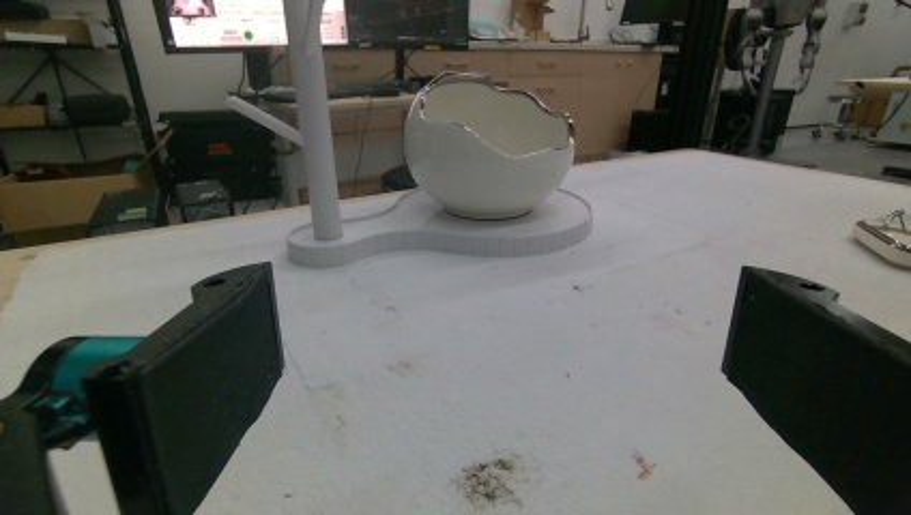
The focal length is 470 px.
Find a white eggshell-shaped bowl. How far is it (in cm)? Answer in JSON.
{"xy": [469, 146], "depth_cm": 32.0}
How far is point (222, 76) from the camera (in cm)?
268.1
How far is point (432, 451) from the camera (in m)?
0.17
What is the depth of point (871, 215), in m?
0.43
